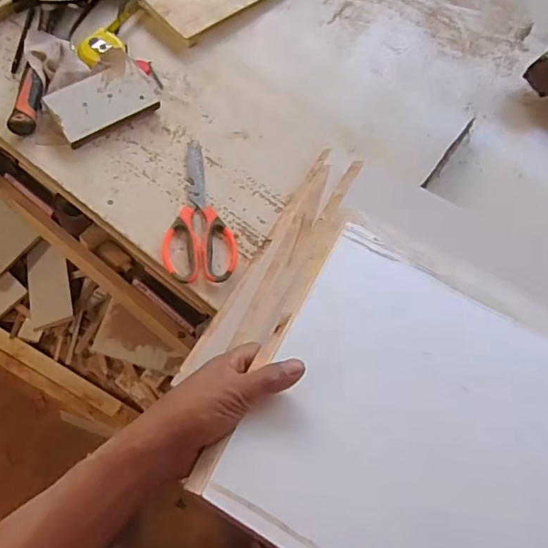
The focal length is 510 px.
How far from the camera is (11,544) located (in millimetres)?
295

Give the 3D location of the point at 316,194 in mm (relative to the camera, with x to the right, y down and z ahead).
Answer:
(46, -93, 595)

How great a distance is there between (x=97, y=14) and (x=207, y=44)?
17.6 cm

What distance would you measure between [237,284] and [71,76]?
36.4 cm

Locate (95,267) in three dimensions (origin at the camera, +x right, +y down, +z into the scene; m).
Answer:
(-0.291, -0.011, 0.800)

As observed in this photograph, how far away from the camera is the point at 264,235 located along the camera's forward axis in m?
0.63

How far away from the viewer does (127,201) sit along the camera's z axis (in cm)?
62.2

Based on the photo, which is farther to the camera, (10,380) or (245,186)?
(10,380)

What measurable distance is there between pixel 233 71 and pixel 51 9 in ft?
0.96

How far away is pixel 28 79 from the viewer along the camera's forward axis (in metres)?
0.64

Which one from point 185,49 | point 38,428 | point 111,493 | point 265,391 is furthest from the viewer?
point 38,428

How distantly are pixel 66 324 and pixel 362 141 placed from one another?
0.89 metres

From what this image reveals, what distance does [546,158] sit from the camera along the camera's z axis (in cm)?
76.2

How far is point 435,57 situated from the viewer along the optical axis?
80.4 cm

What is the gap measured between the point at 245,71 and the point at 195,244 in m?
0.31

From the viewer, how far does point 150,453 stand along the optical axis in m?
0.34

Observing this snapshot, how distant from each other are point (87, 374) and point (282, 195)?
82.9cm

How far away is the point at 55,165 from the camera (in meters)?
0.62

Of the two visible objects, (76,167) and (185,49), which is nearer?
(76,167)

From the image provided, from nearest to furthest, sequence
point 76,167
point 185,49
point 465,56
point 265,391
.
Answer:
point 265,391 < point 76,167 < point 185,49 < point 465,56

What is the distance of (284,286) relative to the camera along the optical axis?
55.0 centimetres

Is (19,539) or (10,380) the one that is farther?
(10,380)

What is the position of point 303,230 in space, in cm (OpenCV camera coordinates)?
(3.0, -5.0, 57.6)
